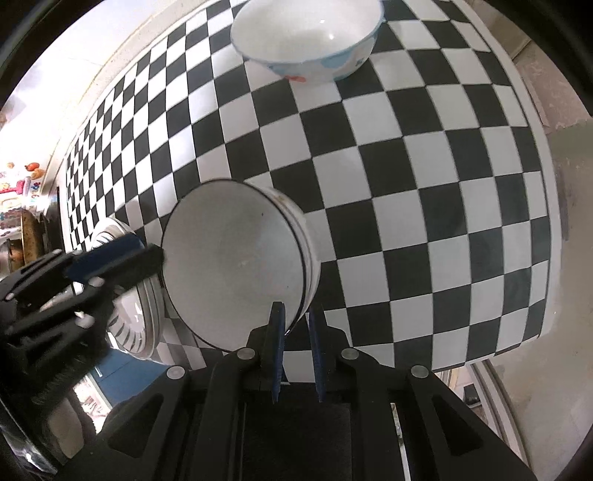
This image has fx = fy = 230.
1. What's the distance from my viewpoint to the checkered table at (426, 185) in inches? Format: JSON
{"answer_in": 5.6}
